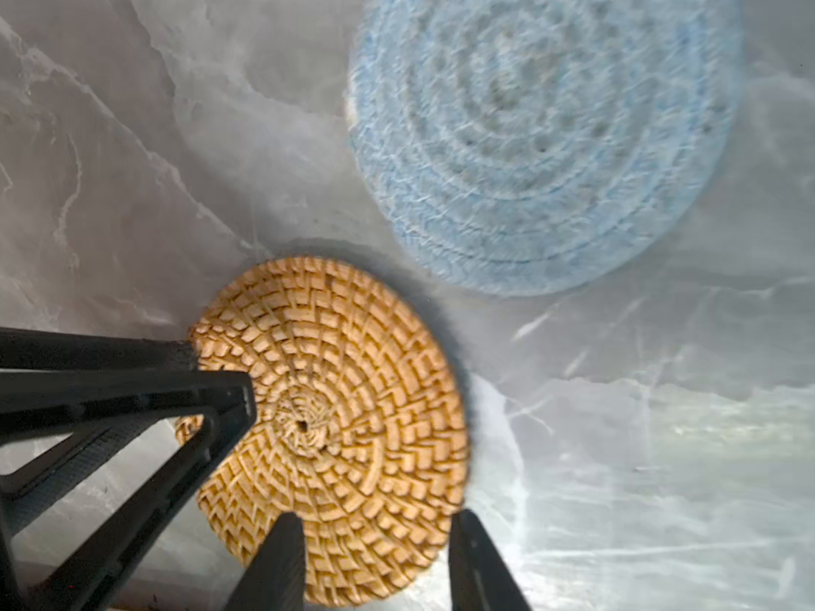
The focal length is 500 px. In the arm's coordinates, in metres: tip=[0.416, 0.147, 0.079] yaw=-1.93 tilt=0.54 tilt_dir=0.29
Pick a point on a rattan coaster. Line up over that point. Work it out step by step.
Rattan coaster: pixel (355, 450)
Spot straight below the gripper: (436, 426)
Offset right in the picture ≈ -0.025 m
Offset up in the picture ≈ -0.009 m
Picture right, in the arm's axes = (cos(yaw), sin(yaw)) = (cos(-1.93), sin(-1.93)) = (-0.352, -0.936)
Picture up, in the arm's axes = (-sin(yaw), cos(yaw)) = (0.936, -0.352)
Move = offset right * picture right + offset up * picture up = -0.025 * (-0.352, -0.936) + (-0.009) * (0.936, -0.352) = (0.000, 0.027) m
Target = tip + move = (0.416, 0.147) + (0.000, 0.027) = (0.416, 0.174) m
Distance to move = sqrt(0.000^2 + 0.027^2) = 0.027 m
Lined up to begin with (within 0.02 m)? 0.027 >= 0.02, so no
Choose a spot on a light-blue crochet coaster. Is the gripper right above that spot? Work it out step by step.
Light-blue crochet coaster: pixel (546, 76)
Spot straight below the gripper: (436, 426)
Offset right in the picture ≈ 0.030 m
Offset up in the picture ≈ 0.096 m
Picture right, in the arm's axes = (cos(yaw), sin(yaw)) = (cos(-1.93), sin(-1.93)) = (-0.352, -0.936)
Picture up, in the arm's axes = (-sin(yaw), cos(yaw)) = (0.936, -0.352)
Move = offset right * picture right + offset up * picture up = 0.030 * (-0.352, -0.936) + 0.096 * (0.936, -0.352) = (0.079, -0.062) m
Target = tip + move = (0.416, 0.147) + (0.079, -0.062) = (0.495, 0.085) m
Distance to move = sqrt(0.079^2 + (-0.062)^2) = 0.100 m
Lined up (within 0.02 m)? 0.100 >= 0.02, so no
